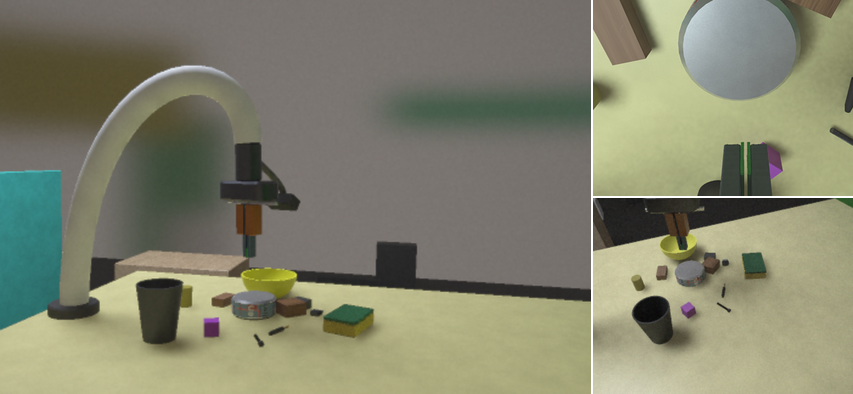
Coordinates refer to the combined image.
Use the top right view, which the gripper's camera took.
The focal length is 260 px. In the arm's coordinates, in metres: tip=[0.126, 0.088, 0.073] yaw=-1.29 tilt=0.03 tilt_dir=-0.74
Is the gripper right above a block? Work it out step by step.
Block: at (617, 27)
Where the gripper would land: (742, 74)
Offset right in the picture ≈ -0.088 m
Offset up in the picture ≈ 0.030 m
Picture right, in the arm's axes = (cos(yaw), sin(yaw)) = (cos(-1.29), sin(-1.29)) = (0.277, -0.961)
Picture up, in the arm's axes = (-sin(yaw), cos(yaw)) = (0.961, 0.277)
Move = offset right × picture right + offset up × picture up = -0.088 × (0.277, -0.961) + 0.030 × (0.961, 0.277) = (0.004, 0.093) m
New position = tip + move = (0.126, 0.088) + (0.004, 0.093) = (0.130, 0.181) m
Distance to move = √(0.004² + 0.093²) = 0.093 m
Lined up (within 0.02 m)? 0.093 ≥ 0.02, so no
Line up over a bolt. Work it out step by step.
Bolt: at (847, 139)
Where the gripper would land: (742, 74)
Offset right in the picture ≈ 0.108 m
Offset up in the picture ≈ -0.092 m
Picture right, in the arm's axes = (cos(yaw), sin(yaw)) = (cos(-1.29), sin(-1.29)) = (0.277, -0.961)
Picture up, in the arm's axes = (-sin(yaw), cos(yaw)) = (0.961, 0.277)
Move = offset right × picture right + offset up × picture up = 0.108 × (0.277, -0.961) + (-0.092) × (0.961, 0.277) = (-0.058, -0.129) m
New position = tip + move = (0.126, 0.088) + (-0.058, -0.129) = (0.068, -0.041) m
Distance to move = √((-0.058)² + (-0.129)²) = 0.141 m
Lined up to begin with (within 0.02 m)? 0.141 ≥ 0.02, so no
